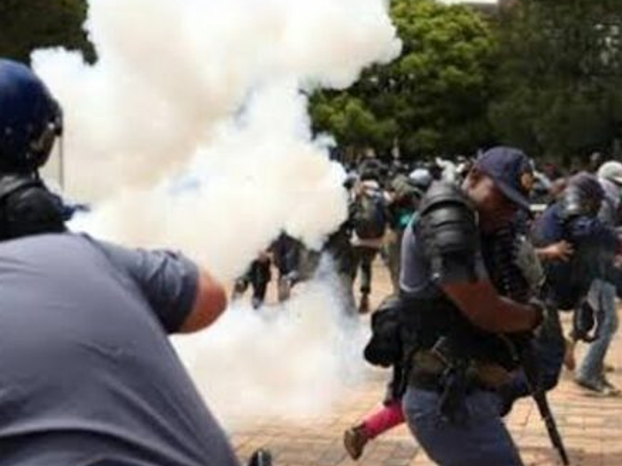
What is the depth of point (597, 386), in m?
10.62
